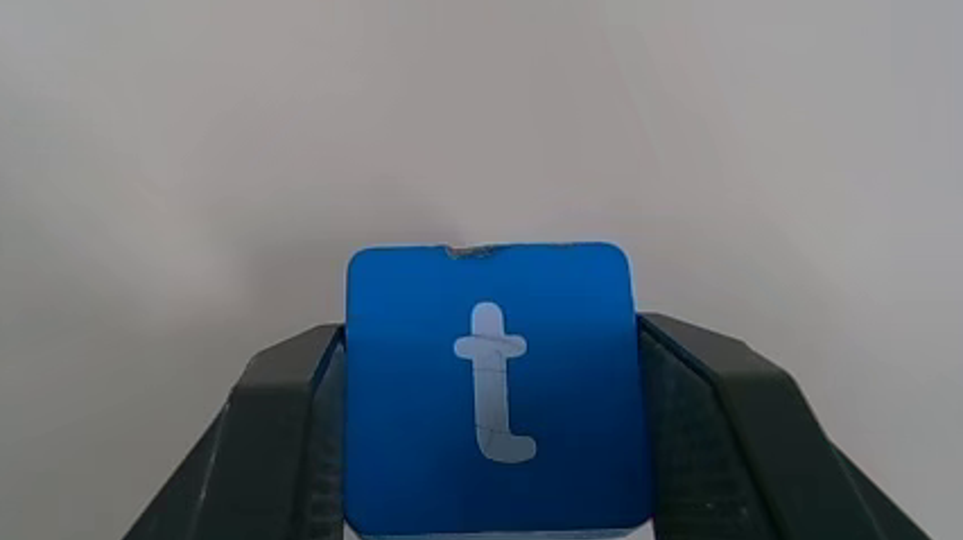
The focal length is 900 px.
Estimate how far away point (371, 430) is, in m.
0.093
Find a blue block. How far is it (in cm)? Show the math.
Location: (493, 385)
Edges: (493, 250), (499, 537)
Size in the image = sqrt((499 - 493)^2 + (537 - 250)^2) = 287 px
True size: about 3.1 cm
Depth = focal length * true size / size in the image = 900 * 3.1 / 287 = 9.7 cm
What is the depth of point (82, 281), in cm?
12.2
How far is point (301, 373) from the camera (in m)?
0.080
